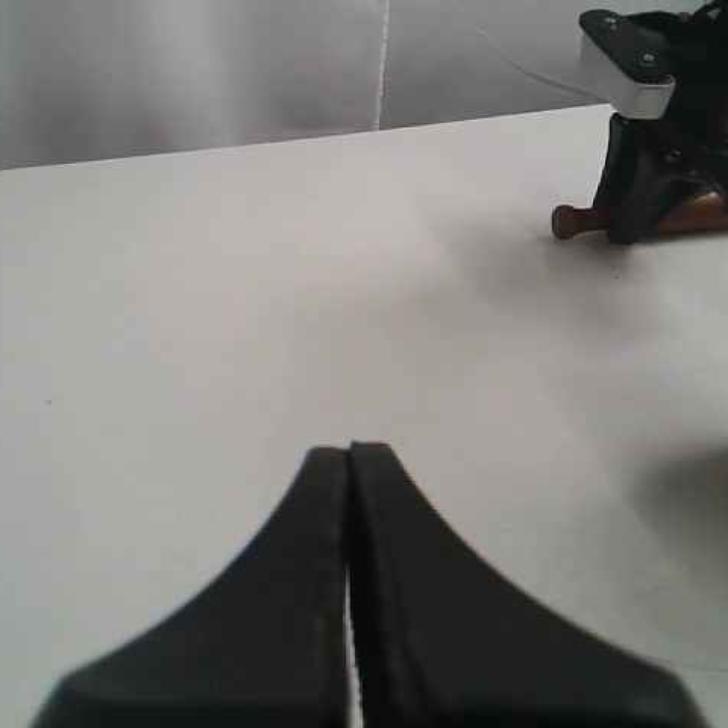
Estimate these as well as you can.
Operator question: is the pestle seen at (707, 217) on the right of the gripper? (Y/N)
Y
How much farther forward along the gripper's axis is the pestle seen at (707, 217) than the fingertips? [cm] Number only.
37.9
